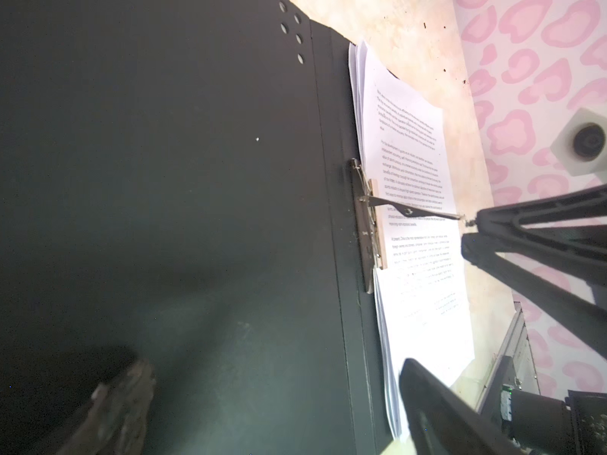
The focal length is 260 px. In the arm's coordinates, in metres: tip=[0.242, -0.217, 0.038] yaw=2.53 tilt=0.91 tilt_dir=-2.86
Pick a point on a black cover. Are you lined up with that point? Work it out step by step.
Black cover: pixel (137, 143)
Spot straight below the gripper: (227, 355)
Error right in the image ~ -0.046 m
Error up in the image ~ 0.085 m
Image right, in the arm's axes = (cos(yaw), sin(yaw)) = (cos(2.53), sin(2.53)) = (-0.819, 0.574)
Image up, in the arm's axes = (-sin(yaw), cos(yaw)) = (-0.574, -0.819)
Move = error right * image right + error up * image up = -0.046 * (-0.819, 0.574) + 0.085 * (-0.574, -0.819) = (-0.011, -0.096) m
Target = tip + move = (0.242, -0.217) + (-0.011, -0.096) = (0.231, -0.313) m
Distance to move = sqrt((-0.011)**2 + (-0.096)**2) = 0.097 m
Lined up (within 0.02 m)? 0.097 >= 0.02, so no
